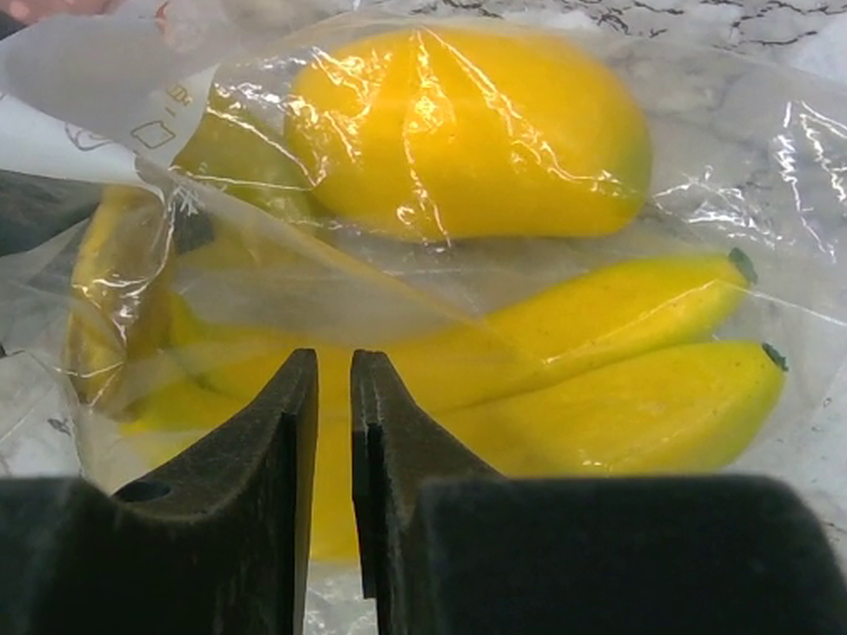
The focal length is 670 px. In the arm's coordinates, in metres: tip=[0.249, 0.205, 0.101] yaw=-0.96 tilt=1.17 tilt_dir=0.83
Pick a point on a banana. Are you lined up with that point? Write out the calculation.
Banana: at (686, 406)
Spot straight below the gripper: (459, 384)
Gap right in the image ≈ 0.069 m
Gap up in the image ≈ -0.011 m
Image right, in the arm's axes = (cos(yaw), sin(yaw)) = (cos(-0.96), sin(-0.96)) = (0.574, -0.819)
Image up, in the arm's axes = (-sin(yaw), cos(yaw)) = (0.819, 0.574)
Move = gap right × image right + gap up × image up = 0.069 × (0.574, -0.819) + (-0.011) × (0.819, 0.574) = (0.031, -0.063) m
Target = tip + move = (0.249, 0.205) + (0.031, -0.063) = (0.280, 0.142) m
Distance to move = √(0.031² + (-0.063)²) = 0.070 m
Lined up (within 0.02 m)? 0.070 ≥ 0.02, so no
